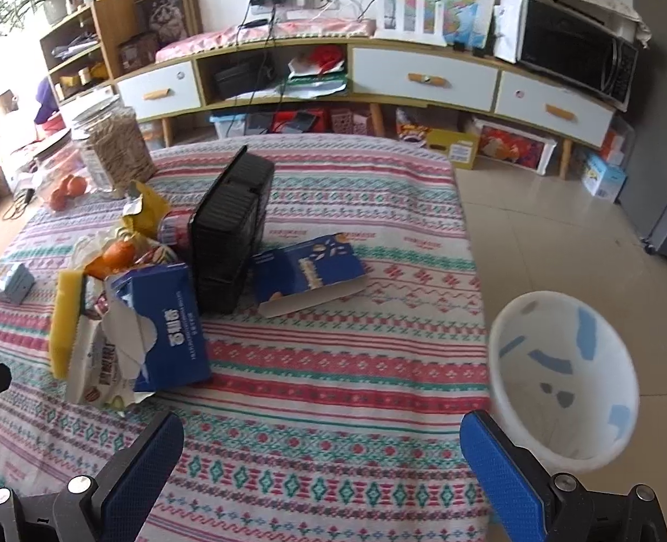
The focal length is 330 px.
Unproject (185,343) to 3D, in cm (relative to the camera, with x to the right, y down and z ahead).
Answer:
(-11.0, 5.2, 22.4)

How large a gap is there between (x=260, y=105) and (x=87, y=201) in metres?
0.836

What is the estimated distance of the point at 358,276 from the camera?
27.2cm

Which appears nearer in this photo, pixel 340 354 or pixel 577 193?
pixel 340 354

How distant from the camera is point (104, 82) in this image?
0.975 m

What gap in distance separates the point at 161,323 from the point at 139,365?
3.6cm

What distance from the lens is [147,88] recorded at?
1010 millimetres

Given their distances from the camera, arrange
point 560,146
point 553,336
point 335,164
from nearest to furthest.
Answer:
point 553,336 < point 335,164 < point 560,146

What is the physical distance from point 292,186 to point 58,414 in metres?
0.365

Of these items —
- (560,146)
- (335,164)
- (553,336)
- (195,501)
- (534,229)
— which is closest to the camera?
(195,501)

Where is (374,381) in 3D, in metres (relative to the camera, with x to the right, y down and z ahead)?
(0.031, 0.080, 0.232)

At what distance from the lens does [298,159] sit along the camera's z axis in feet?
1.491

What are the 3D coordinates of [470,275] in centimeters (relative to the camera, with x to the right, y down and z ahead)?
(13.7, 0.1, 31.4)

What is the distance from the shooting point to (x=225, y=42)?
3.047 feet

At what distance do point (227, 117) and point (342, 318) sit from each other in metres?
1.146

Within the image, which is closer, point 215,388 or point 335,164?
point 215,388

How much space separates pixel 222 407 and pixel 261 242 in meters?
0.176

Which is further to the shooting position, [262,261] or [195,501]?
[262,261]

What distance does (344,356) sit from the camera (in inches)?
9.74

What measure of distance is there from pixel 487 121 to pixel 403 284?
1.056m

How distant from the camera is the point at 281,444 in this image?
0.199 m

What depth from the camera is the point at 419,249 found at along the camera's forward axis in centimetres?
33.1

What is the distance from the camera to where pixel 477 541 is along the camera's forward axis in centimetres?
14.9
